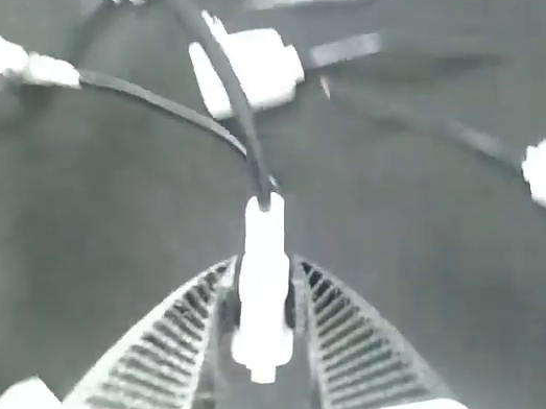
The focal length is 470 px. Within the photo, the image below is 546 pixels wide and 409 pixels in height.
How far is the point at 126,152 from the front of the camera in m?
0.27

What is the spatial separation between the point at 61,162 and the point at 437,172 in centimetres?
20.9

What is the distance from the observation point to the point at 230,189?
0.864ft

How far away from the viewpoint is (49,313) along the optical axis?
0.25 metres

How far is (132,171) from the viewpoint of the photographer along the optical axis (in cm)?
26.5

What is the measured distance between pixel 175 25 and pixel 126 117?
0.06 meters

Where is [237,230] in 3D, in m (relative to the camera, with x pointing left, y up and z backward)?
(0.019, -0.014, -0.258)

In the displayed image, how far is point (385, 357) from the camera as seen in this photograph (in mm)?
91

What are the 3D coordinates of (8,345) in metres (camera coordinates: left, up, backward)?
(0.133, -0.071, -0.245)

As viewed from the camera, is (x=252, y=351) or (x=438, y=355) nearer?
(x=252, y=351)

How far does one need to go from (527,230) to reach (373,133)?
0.333ft

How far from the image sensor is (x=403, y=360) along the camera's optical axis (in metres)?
0.09

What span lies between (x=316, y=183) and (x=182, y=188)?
0.244ft

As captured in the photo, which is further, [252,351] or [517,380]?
[517,380]

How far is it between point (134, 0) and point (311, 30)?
106mm

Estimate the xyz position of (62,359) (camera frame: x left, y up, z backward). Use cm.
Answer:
(10.6, -7.8, -24.4)

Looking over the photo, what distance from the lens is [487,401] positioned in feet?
0.79

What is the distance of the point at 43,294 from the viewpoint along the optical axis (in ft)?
0.82

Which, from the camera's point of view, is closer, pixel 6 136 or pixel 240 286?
pixel 240 286

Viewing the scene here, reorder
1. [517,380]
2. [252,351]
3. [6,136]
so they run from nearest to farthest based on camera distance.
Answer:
[252,351] < [517,380] < [6,136]

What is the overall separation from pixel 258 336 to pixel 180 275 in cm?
14.0

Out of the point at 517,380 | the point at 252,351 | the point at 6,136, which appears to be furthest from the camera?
the point at 6,136

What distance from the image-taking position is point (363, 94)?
0.28 m
